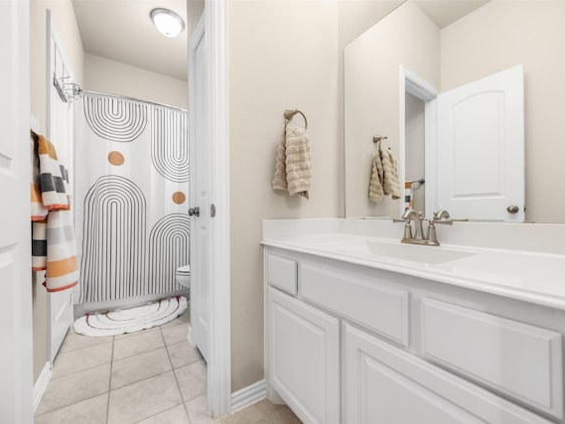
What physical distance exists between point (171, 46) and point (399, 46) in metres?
2.35

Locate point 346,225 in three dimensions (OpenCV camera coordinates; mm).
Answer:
(375, 82, 1521)

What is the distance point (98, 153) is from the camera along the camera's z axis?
2406 mm

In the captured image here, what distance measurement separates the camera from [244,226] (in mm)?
1250

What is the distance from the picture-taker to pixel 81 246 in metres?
2.33

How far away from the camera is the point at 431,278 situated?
591 mm

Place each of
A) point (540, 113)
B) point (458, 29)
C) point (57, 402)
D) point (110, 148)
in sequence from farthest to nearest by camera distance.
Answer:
point (110, 148), point (57, 402), point (458, 29), point (540, 113)

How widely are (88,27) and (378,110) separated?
272cm

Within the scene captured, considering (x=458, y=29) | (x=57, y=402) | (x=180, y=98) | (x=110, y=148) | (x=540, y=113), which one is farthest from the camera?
(x=180, y=98)

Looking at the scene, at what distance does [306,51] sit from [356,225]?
102cm

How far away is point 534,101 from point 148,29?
9.49 feet

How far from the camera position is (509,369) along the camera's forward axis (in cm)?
48

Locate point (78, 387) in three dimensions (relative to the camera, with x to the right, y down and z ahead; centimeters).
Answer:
(-106, 92, 140)

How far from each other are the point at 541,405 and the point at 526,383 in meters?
0.04

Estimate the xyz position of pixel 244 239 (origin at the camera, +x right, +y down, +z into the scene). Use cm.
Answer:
(-18, 13, 125)

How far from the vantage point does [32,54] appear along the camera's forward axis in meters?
1.28

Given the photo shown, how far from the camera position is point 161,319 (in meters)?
2.26

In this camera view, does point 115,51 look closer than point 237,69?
No

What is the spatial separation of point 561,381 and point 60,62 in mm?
2695

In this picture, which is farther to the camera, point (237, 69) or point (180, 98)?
point (180, 98)

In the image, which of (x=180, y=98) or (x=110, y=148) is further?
(x=180, y=98)

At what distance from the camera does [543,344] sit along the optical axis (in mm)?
442

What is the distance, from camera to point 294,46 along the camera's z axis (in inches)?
55.5
